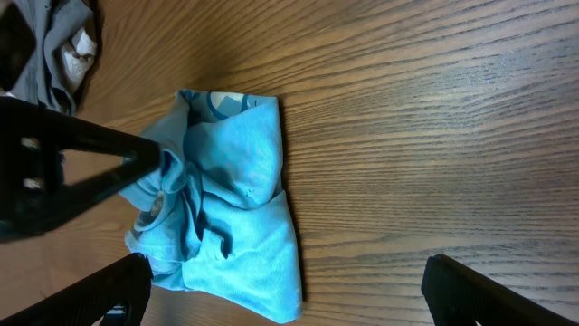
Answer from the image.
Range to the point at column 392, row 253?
8.7 in
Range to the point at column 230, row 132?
10.5 in
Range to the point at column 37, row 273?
29.5 in
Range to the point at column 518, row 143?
6.6 in
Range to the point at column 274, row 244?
10.2 in
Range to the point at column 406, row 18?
7.6 in
